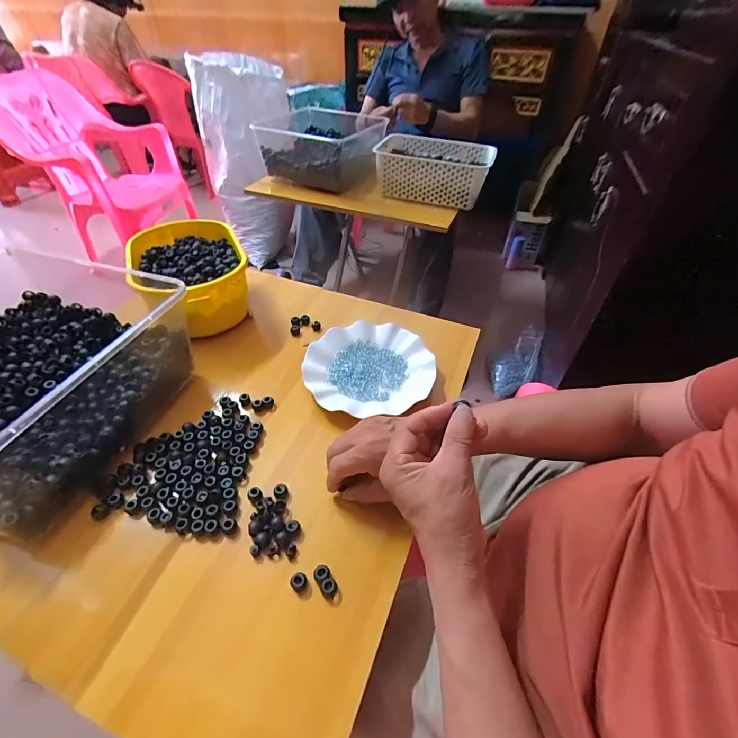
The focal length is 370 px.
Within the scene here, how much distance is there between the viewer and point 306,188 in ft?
3.53

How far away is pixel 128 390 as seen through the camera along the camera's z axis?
1.419ft

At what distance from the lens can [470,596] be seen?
0.27 metres

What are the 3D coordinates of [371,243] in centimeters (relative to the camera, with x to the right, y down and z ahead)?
(1.5, -65.6, 195.4)

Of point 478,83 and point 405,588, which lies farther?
point 478,83

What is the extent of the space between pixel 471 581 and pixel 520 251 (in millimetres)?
1836

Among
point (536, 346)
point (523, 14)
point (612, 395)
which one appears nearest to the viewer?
point (612, 395)

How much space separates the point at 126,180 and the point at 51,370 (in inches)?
62.20

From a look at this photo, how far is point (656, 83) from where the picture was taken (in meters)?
1.01

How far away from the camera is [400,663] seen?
1.244ft

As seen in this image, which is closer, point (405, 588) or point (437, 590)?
point (437, 590)

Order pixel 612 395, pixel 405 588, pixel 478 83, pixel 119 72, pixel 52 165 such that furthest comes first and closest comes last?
pixel 119 72 → pixel 478 83 → pixel 52 165 → pixel 405 588 → pixel 612 395

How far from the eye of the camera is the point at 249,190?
1091 mm

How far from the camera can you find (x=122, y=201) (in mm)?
1686

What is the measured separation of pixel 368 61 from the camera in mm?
1698

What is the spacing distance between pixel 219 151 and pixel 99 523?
156.5cm

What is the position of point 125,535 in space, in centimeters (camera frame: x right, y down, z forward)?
(-25.0, 17.1, 38.4)

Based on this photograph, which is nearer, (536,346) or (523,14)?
(536,346)

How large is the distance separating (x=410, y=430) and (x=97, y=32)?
2.74 meters

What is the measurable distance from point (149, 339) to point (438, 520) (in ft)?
1.42

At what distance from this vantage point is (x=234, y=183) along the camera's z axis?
5.107 feet

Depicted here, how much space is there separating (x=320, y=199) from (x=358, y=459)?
0.88 metres

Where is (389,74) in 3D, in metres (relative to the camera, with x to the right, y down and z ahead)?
(0.085, -1.224, 1.560)
